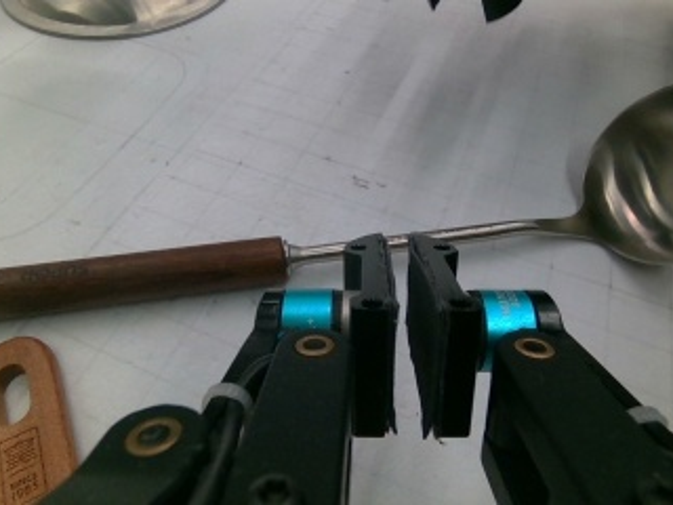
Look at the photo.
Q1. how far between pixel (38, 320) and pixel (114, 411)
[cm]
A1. 4.7 centimetres

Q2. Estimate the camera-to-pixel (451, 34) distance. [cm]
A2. 27.7 centimetres

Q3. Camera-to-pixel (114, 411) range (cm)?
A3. 14.7 centimetres

